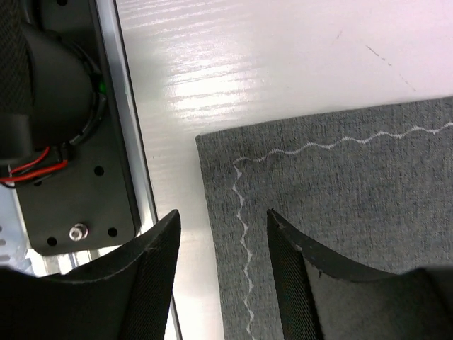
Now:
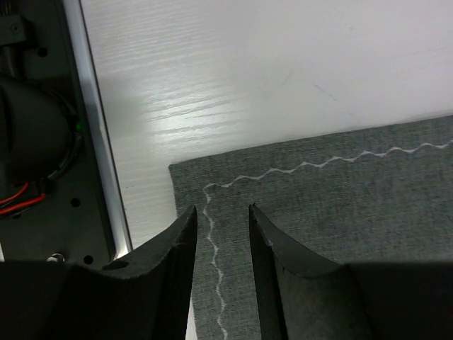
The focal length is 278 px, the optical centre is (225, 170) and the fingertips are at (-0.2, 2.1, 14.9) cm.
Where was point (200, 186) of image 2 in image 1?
[230, 160]
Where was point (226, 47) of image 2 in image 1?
out of view
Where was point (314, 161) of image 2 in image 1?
[357, 136]
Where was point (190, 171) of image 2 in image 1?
[219, 143]
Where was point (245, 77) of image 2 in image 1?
[287, 36]
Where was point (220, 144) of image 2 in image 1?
[256, 112]
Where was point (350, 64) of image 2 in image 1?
[409, 22]
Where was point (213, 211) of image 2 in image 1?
[243, 187]
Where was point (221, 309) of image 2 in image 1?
[249, 290]
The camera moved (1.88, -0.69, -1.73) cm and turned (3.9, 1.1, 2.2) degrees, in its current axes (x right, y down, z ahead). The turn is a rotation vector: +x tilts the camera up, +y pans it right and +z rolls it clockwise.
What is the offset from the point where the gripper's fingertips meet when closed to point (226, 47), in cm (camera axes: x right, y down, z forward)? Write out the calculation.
Match in image 1: out of view, so can't triangulate
Depth ~ 19.4 cm
Right of the camera = (x - centre x) * depth / focal length = (226 - 225) * 19.4 / 278 = 0.1 cm
Down from the camera = (y - centre y) * depth / focal length = (47 - 170) * 19.4 / 278 = -8.6 cm
Offset = (right, down, depth) - fingertips = (0.1, -8.6, 19.4) - (-0.2, 2.1, 14.9) = (0.3, -10.7, 4.5) cm
Is that point where the fingertips would close? no
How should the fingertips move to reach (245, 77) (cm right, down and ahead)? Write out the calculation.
Match in image 1: (287, 36)
Lens distortion: small
Without the rotation = (287, 36) rotated by (-3.9, -1.1, -2.2) degrees = (275, 57)
Shift in x = 275 - 245 = 30 px
Pixels from centre = 275 - 225 = 50 px
Depth = (focal length * move right - pixels from centre * move ahead) / shift = (278 * 1.88 - 50 * (-1.73)) / 30 = (522.64 - (-86.5)) / 30 = 609.14 / 30 = 20.3 cm
Right of the camera = (x - centre x) * depth / focal length = (245 - 225) * 20.3 / 278 = 1.5 cm
Down from the camera = (y - centre y) * depth / focal length = (77 - 170) * 20.3 / 278 = -6.8 cm
Offset = (right, down, depth) - fingertips = (1.5, -6.8, 20.3) - (-0.2, 2.1, 14.9) = (1.7, -8.9, 5.4) cm
Is that point where the fingertips would close? no
